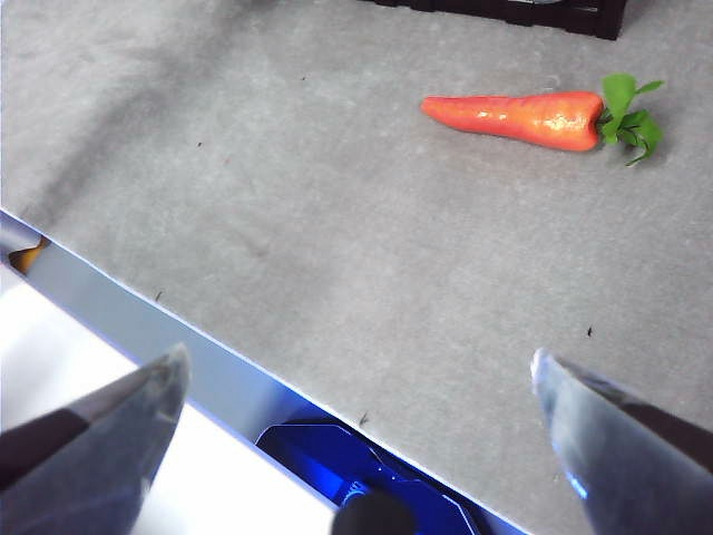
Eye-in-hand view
Q1. How far must the jaws travel forward to reach the level of the carrot at pixel (515,117)?
A1. 27.2 centimetres.

